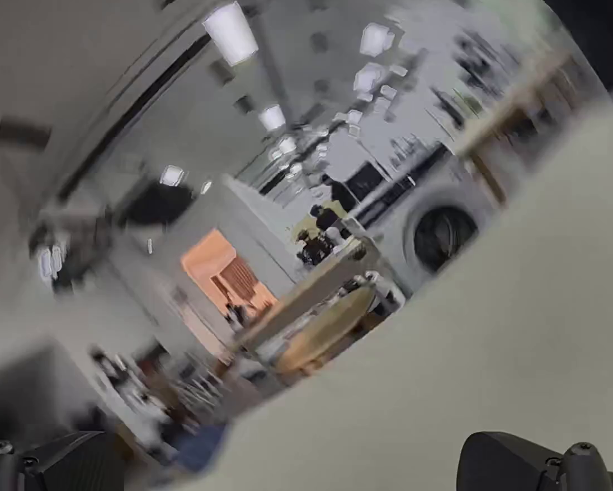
- measured depth of pixel 380,484 (cm): 33.0
- more remote of pixel 448,165 and pixel 415,372: pixel 448,165
- sensor-to-pixel 539,431 distance (cm): 24.9
- pixel 272,467 z-depth (cm): 50.7
- pixel 178,486 z-depth (cm): 60.6
